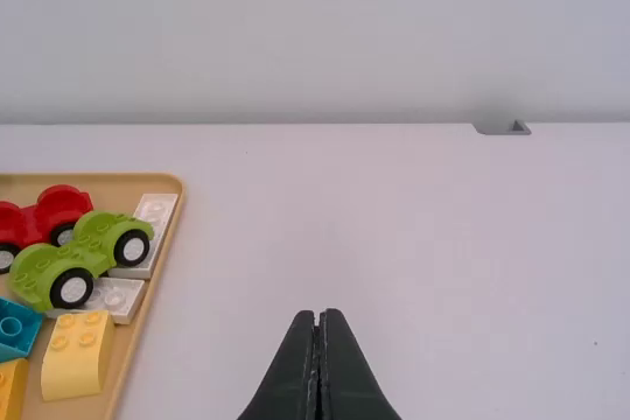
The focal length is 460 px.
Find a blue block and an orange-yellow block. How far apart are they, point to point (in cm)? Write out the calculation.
Blue block: at (4, 335), depth ~ 27.7 cm
Orange-yellow block: at (78, 349), depth ~ 27.0 cm
Difference across the image ~ 5.0 cm
Depth difference = 27.7 - 27.0 = 0.7 cm
Total distance = sqrt(difference across the image**2 + depth difference**2) = sqrt(5.0**2 + 0.7**2) = 5.0 cm
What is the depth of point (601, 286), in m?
0.347
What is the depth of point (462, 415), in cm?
26.4
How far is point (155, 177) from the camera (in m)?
0.438
